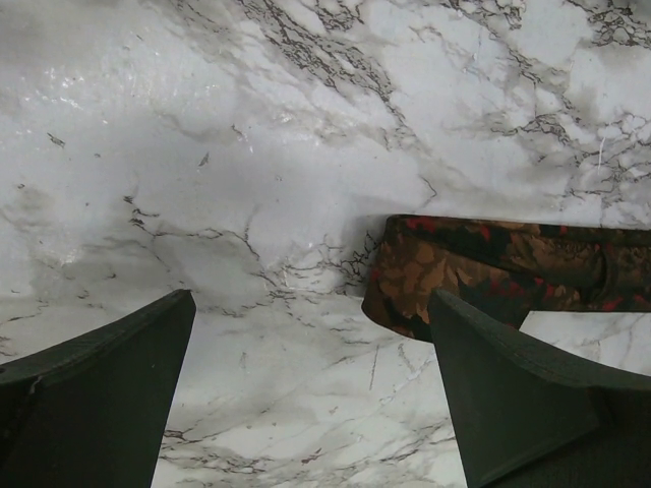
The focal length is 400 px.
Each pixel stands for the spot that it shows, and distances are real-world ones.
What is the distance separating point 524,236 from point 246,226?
0.173 meters

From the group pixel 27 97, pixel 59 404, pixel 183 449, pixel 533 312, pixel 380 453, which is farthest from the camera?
pixel 533 312

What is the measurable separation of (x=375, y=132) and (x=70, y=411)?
6.80 inches

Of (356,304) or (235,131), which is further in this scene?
(356,304)

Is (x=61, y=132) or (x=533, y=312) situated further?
(x=533, y=312)

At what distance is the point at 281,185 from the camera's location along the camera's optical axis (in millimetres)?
192

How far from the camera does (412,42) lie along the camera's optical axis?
7.79 inches

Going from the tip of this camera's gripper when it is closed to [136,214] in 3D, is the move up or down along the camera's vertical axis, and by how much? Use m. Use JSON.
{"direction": "up", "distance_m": 0.034}

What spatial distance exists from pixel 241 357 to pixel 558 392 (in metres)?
0.169

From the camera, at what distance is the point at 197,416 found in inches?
8.21

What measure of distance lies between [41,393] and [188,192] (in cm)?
11.8

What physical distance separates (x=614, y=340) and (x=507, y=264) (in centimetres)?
18.7

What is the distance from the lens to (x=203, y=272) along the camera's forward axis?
0.189 m

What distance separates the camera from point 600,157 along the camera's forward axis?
27.4 centimetres

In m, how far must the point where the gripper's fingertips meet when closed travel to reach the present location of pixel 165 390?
0.057

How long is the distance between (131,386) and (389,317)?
0.124 metres

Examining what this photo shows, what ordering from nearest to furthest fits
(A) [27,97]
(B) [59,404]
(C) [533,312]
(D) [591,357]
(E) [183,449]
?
1. (B) [59,404]
2. (A) [27,97]
3. (E) [183,449]
4. (C) [533,312]
5. (D) [591,357]

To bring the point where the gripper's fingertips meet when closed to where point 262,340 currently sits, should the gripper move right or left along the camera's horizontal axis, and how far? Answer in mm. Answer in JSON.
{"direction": "left", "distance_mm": 28}

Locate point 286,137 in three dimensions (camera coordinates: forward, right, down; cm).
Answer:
(18.7, -2.0, -5.2)

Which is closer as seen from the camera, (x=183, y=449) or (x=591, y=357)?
(x=183, y=449)

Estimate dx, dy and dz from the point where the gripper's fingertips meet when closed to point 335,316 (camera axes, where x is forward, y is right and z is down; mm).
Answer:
(76, 10, 19)

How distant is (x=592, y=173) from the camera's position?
27.5 centimetres

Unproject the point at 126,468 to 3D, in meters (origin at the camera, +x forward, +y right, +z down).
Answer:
(0.100, -0.051, 0.056)

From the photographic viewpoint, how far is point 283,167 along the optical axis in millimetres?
190

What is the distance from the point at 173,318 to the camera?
0.130m

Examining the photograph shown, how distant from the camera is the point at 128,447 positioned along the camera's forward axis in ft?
0.332

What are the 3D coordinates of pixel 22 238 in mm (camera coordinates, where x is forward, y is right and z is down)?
(157, -122, -4)
